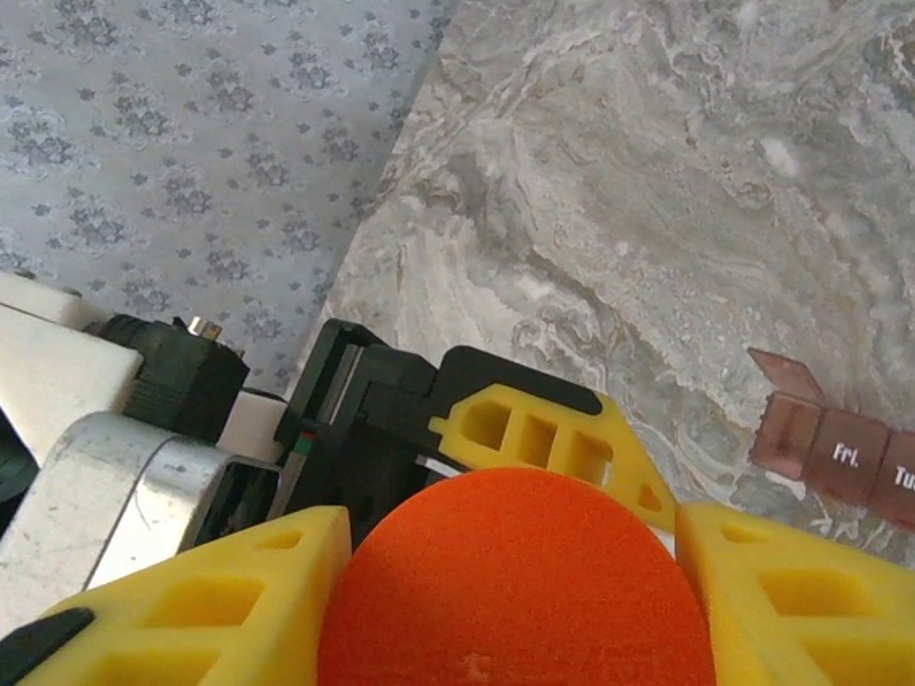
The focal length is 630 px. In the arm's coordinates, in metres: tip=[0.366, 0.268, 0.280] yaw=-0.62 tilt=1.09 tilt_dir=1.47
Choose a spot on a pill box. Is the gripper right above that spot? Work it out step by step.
Pill box: at (865, 460)
Going straight down, the gripper lands at: (511, 538)
Error right in the picture: about -0.009 m (measured in the arm's xy plane; from this camera angle, the point appears right of the landing spot)
Error up in the picture: about 0.042 m
Picture right, in the arm's axes = (cos(yaw), sin(yaw)) = (cos(-0.62), sin(-0.62)) = (0.814, -0.581)
Picture up, in the arm's axes = (-sin(yaw), cos(yaw)) = (0.581, 0.814)
Move = error right * picture right + error up * picture up = -0.009 * (0.814, -0.581) + 0.042 * (0.581, 0.814) = (0.017, 0.039) m
Goal = tip + move = (0.366, 0.268) + (0.017, 0.039) = (0.383, 0.307) m
Length of the move = sqrt(0.017^2 + 0.039^2) = 0.043 m
Lined up (within 0.02 m)? 0.043 >= 0.02, so no
